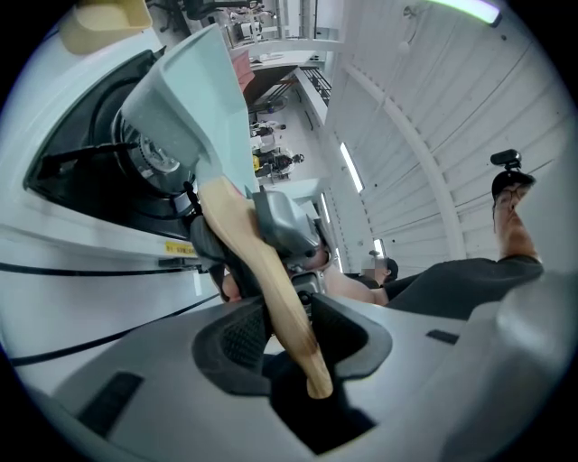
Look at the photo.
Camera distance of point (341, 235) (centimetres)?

Around 488 centimetres

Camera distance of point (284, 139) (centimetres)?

Around 433 centimetres

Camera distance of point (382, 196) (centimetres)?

Around 237 centimetres

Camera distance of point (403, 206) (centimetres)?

Around 188 centimetres

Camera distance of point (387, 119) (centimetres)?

Around 159 centimetres

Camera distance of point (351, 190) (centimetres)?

Around 355 centimetres

